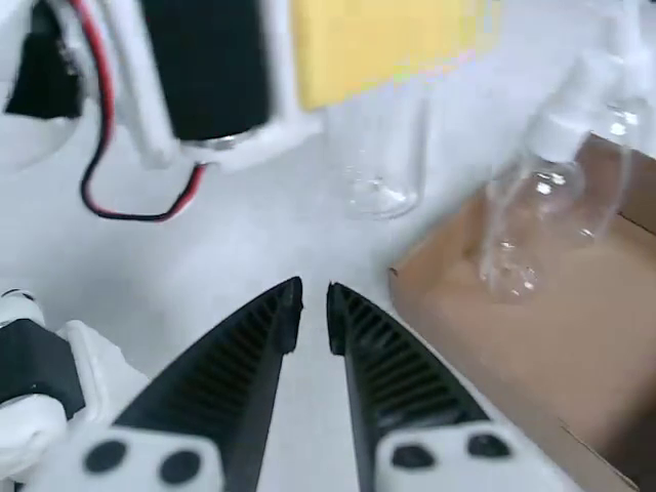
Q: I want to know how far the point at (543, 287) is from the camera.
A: 11.9 inches
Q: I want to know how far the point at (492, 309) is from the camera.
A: 11.9 inches
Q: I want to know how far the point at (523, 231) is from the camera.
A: 12.9 inches
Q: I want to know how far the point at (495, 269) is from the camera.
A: 12.5 inches
